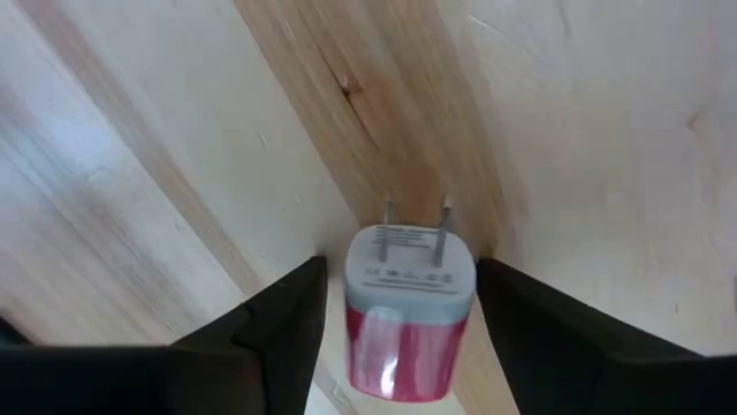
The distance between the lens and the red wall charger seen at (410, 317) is 8.1 centimetres.
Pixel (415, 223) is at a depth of 9.8 centimetres.
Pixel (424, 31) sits 7.7 centimetres from the camera.
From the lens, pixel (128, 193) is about 9.7 centimetres away.
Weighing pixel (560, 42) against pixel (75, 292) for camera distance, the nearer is pixel (560, 42).
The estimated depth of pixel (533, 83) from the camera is 8.1 centimetres.
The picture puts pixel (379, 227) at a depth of 9.3 centimetres.
